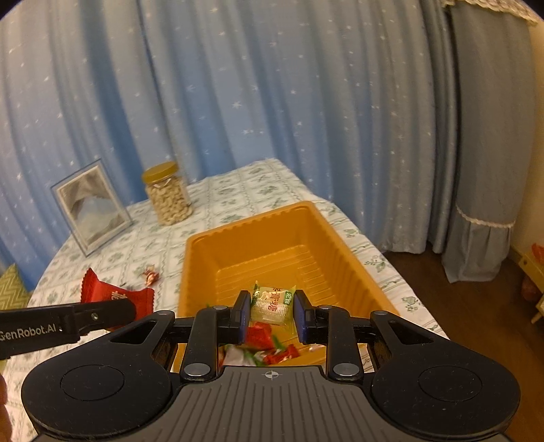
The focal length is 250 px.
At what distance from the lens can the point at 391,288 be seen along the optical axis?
302 millimetres

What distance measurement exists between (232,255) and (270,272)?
7.2cm

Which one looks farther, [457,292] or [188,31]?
[457,292]

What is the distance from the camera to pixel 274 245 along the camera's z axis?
420mm

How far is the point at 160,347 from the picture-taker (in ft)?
0.223

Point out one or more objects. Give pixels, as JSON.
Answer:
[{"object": "clear yellow-green candy packet", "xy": [272, 304]}, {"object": "red packet", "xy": [115, 294]}]

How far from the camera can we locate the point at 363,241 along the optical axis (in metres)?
0.395

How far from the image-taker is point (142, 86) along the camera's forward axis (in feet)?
2.066

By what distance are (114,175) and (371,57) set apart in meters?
1.096

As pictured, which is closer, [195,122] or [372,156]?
[195,122]

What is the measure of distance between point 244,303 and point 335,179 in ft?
3.287

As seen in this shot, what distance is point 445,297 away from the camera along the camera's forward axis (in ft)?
3.426

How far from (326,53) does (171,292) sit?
2.878 feet

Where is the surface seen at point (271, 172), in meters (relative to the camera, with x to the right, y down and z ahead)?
(0.000, -0.185, 0.733)

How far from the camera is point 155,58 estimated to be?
61.0 centimetres

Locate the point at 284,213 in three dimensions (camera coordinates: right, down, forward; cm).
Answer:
(2.1, -3.6, 40.8)

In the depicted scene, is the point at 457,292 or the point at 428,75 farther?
the point at 457,292

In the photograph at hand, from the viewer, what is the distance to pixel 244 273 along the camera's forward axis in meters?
0.398
